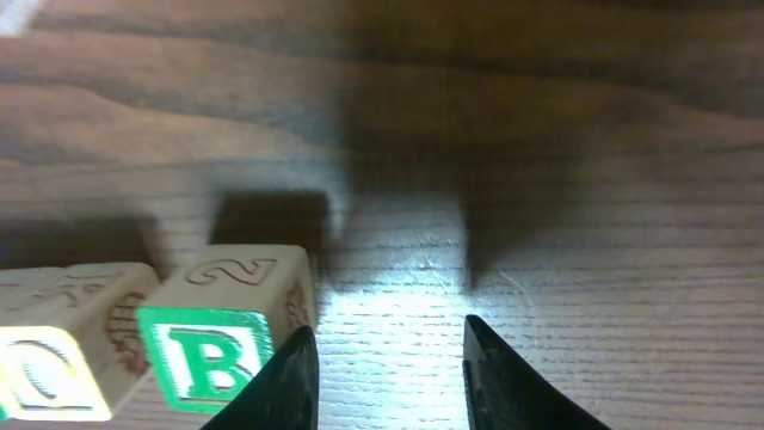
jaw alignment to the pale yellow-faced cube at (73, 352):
71 mm to the left; 4 mm up.
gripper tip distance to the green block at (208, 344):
39 mm.
